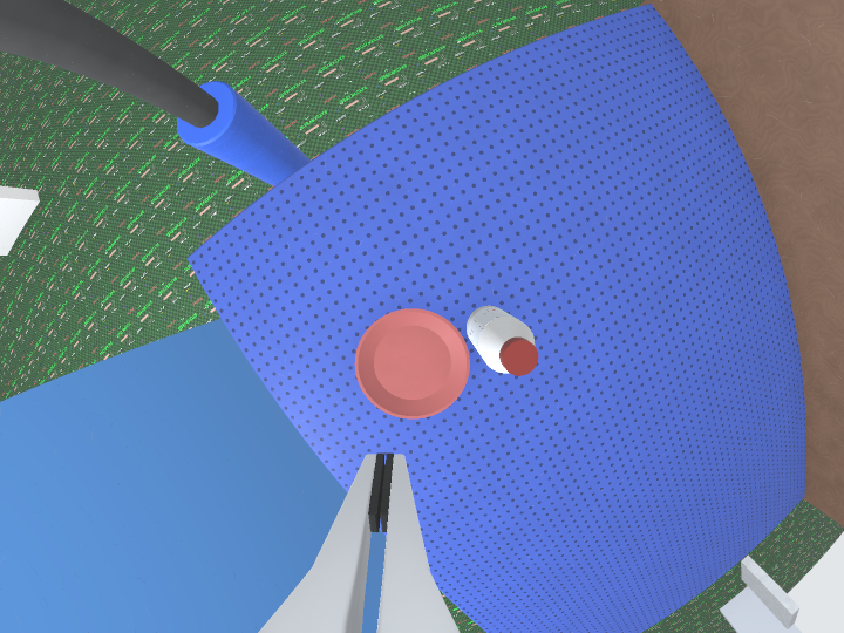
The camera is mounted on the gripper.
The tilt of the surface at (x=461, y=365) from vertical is 60°.
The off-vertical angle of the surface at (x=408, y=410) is 60°.
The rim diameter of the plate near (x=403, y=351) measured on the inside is 12.4 cm.
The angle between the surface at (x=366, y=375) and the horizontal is 31°.
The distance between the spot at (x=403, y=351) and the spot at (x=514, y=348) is 16.9 cm.
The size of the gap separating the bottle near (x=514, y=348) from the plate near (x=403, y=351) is 0.6 cm.
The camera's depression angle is 81°.
